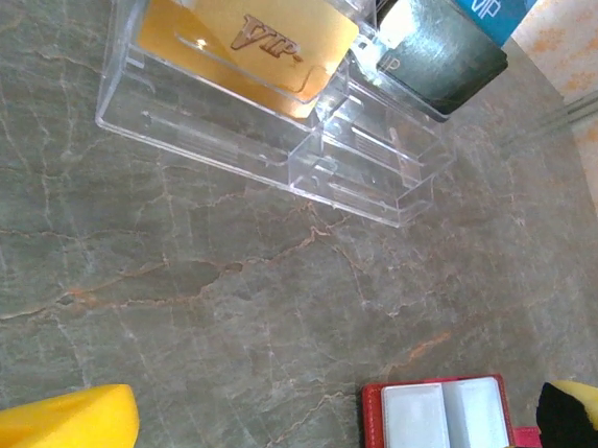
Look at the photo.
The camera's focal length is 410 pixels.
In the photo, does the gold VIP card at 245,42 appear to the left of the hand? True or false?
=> true
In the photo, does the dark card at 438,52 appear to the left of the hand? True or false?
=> false
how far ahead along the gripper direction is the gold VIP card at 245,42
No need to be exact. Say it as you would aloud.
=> one hundred thirty-one millimetres
